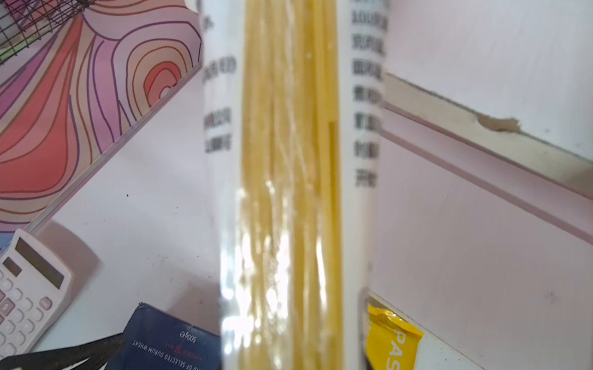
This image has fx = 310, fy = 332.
Relative to the camera, the point at (4, 288) sits at a depth of 0.410 m.
The distance between the camera and the point at (89, 226) comes out to 0.472 m.
Along the optical axis, the point at (524, 37) is offset behind the point at (521, 138) by 0.026 m.
Checking the point at (164, 100) against the point at (152, 138), the one with less depth is the point at (152, 138).
The scene depth at the point at (119, 133) is 0.597 m.
